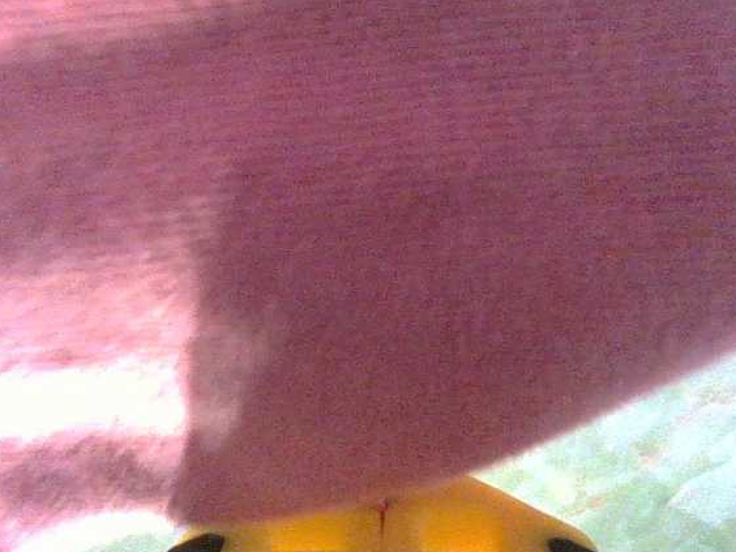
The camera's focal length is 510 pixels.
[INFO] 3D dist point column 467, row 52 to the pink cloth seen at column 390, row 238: 29mm.
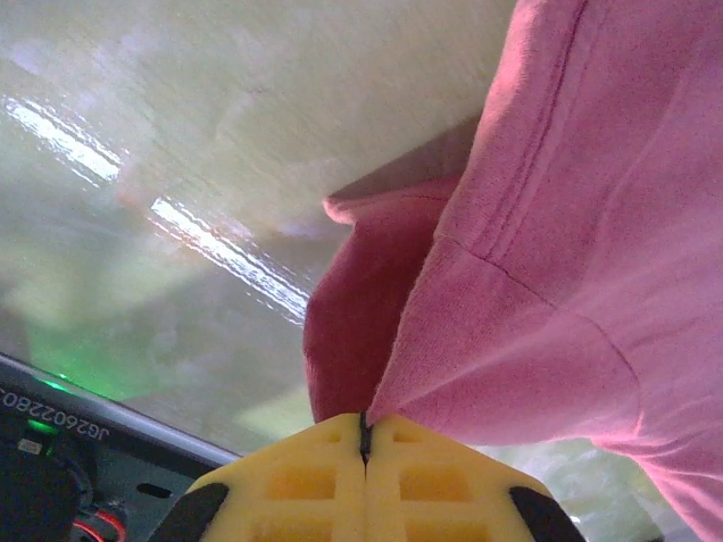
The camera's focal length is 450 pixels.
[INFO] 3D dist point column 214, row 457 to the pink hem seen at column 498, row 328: 142mm.
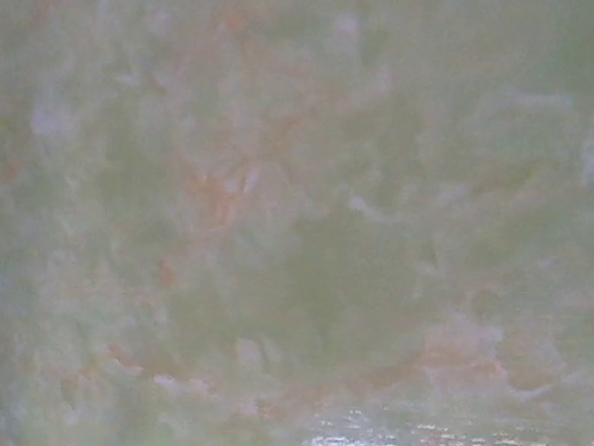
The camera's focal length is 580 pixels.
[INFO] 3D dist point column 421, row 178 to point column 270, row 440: 139mm.
